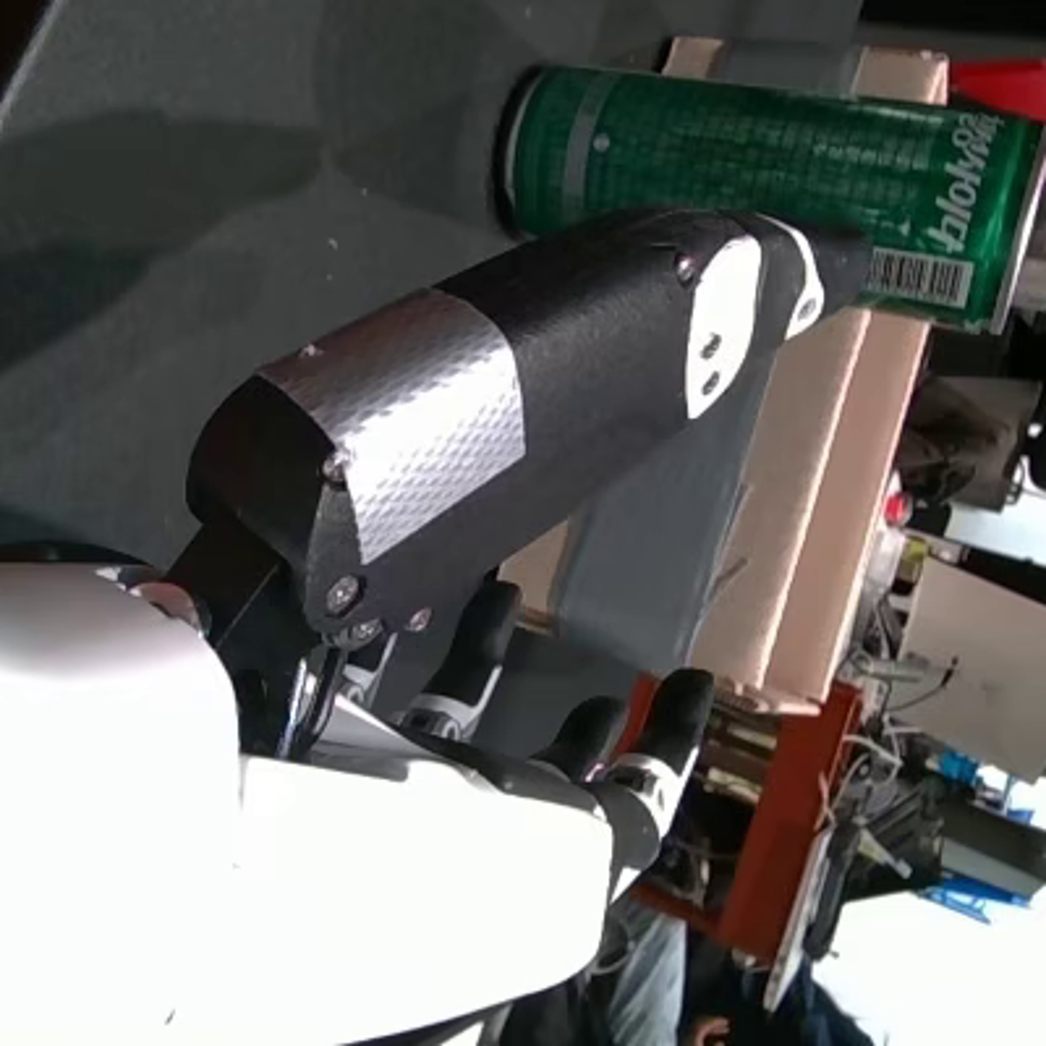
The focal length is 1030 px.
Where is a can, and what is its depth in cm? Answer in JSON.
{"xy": [772, 184], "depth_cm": 24.2}
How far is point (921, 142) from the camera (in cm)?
23.2
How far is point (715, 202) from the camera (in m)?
0.250
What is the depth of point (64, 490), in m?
0.171
